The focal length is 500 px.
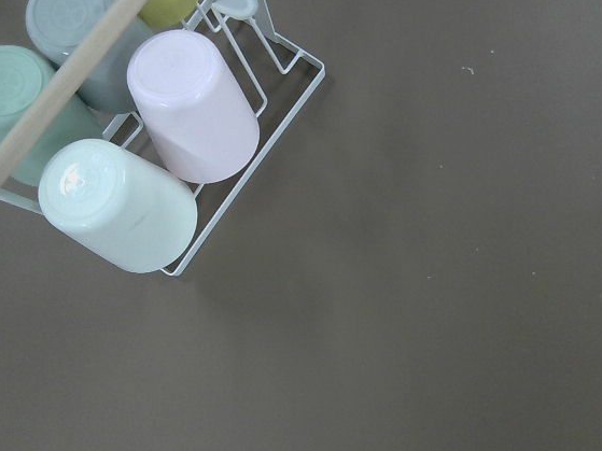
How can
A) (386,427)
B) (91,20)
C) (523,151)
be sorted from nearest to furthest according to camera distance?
(91,20) → (386,427) → (523,151)

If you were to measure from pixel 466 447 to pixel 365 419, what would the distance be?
0.264ft

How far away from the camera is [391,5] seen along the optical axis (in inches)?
17.96

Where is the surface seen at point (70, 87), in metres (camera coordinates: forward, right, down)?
(0.283, -0.130, -0.078)

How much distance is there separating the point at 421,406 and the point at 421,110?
0.248m

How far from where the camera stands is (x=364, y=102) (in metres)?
0.443

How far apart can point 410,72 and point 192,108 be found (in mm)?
233

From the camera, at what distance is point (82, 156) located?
28.3 centimetres

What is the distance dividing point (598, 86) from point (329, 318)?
304mm

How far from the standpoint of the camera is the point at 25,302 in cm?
44.0

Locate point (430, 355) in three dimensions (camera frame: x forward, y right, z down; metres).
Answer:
(0.402, 0.104, 0.105)

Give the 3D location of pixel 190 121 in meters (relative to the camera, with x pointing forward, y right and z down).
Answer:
(0.297, -0.066, -0.062)

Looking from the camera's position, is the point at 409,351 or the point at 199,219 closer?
the point at 409,351

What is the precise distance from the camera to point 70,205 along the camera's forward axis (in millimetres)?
277

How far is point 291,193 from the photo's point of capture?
43.5 cm

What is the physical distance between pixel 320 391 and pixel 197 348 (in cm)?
10.8

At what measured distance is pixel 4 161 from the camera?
0.282 meters

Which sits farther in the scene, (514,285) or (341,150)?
(341,150)

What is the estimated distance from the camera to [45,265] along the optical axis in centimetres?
44.4

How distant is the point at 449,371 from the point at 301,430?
0.127 metres

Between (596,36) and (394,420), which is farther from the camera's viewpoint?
(596,36)

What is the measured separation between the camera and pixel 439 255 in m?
0.415

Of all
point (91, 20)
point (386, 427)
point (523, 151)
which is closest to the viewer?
point (91, 20)
